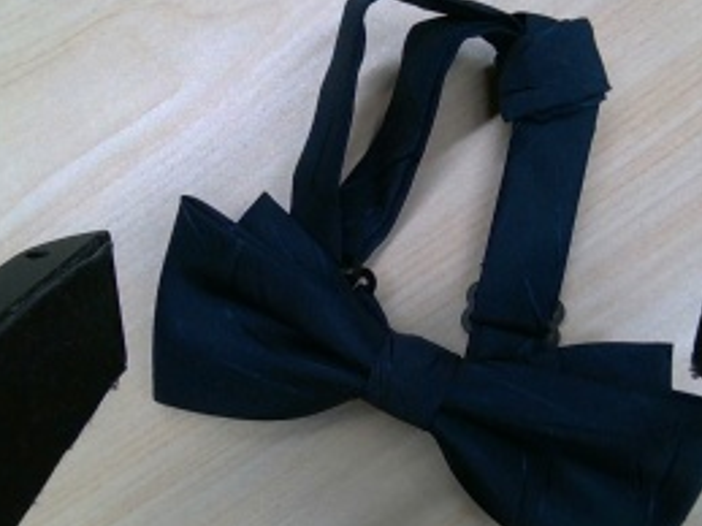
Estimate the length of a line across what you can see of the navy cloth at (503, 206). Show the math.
Real span ≈ 9.8 cm
Edges: (412, 421), (583, 19)
Apparent span = √((583 - 412)² + (421 - 19)²) = 437 px
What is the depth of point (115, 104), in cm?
15.3
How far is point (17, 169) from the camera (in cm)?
15.3
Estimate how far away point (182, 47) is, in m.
0.153
